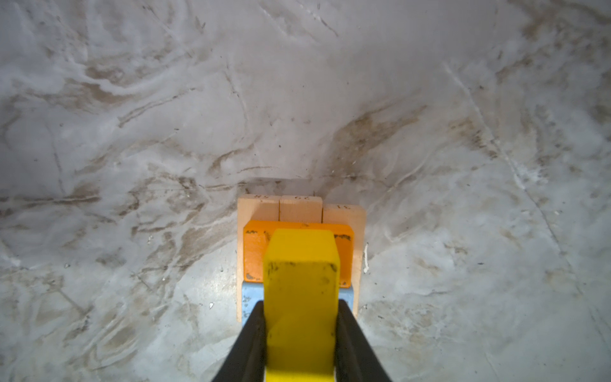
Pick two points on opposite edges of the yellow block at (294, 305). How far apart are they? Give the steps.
Real size ≈ 2.7 cm
Endpoints: (264, 305), (337, 305)
Apparent size = 337 - 264 = 73 px
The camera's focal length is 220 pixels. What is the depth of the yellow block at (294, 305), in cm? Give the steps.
Distance = focal length * real size / apparent size = 220 * 2.7 / 73 = 8.1 cm
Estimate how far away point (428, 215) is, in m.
0.14
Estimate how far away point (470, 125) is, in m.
0.13
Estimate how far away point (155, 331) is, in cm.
15.5
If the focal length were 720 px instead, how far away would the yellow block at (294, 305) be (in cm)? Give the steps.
Distance = focal length * real size / apparent size = 720 * 2.7 / 73 = 26.6 cm
